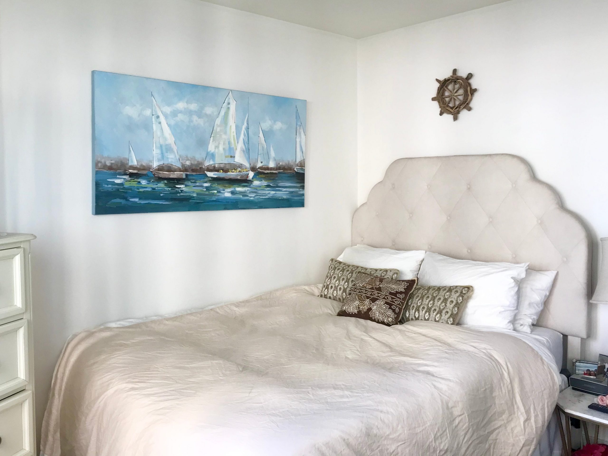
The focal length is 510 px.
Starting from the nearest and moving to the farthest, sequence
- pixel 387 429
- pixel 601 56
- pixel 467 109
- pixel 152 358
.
pixel 387 429 → pixel 152 358 → pixel 601 56 → pixel 467 109

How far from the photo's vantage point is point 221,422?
1.61m

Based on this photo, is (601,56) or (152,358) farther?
(601,56)

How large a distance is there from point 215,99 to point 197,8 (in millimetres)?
524

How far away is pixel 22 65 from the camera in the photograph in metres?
2.33

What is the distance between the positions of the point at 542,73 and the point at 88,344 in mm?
2818

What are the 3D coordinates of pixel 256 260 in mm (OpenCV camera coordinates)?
(-312, 214, 3334)

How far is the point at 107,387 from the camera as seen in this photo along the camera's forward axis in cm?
202

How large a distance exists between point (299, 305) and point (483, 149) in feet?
4.94

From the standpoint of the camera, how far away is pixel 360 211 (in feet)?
12.5

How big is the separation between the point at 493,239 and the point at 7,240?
252 centimetres

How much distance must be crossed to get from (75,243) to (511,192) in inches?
95.1

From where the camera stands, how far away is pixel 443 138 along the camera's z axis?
3.37 metres

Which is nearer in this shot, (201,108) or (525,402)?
(525,402)

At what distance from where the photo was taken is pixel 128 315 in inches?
109

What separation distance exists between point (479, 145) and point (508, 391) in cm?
157

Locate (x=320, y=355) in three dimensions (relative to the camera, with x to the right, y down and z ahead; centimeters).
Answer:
(7, 58, 228)

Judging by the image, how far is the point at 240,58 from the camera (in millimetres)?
3170

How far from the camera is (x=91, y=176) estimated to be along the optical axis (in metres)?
2.57

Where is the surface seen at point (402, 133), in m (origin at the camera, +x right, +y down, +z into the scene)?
(0.70, -0.67, 3.60)

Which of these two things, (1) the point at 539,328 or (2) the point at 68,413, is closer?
(2) the point at 68,413

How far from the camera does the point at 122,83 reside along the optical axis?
2.62 metres

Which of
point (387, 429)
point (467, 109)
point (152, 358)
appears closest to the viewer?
point (387, 429)
